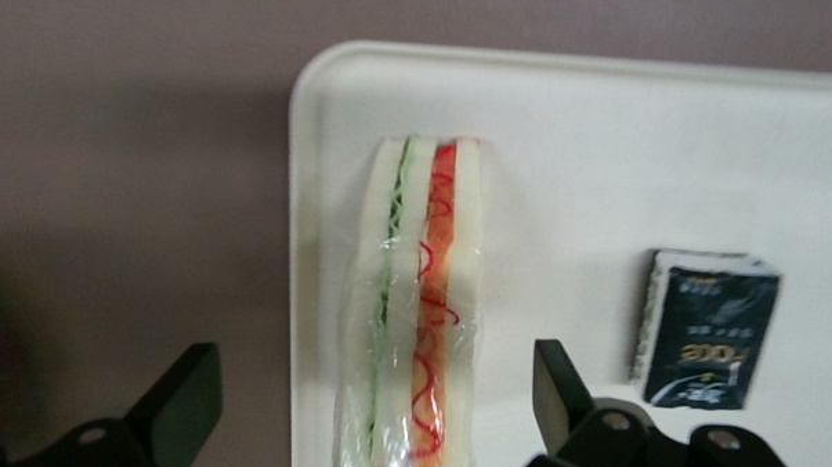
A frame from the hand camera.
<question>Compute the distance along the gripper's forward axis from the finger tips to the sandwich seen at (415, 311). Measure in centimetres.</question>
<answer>The axial distance from the jaws to the sandwich seen at (415, 311) is 4.1 centimetres.</answer>
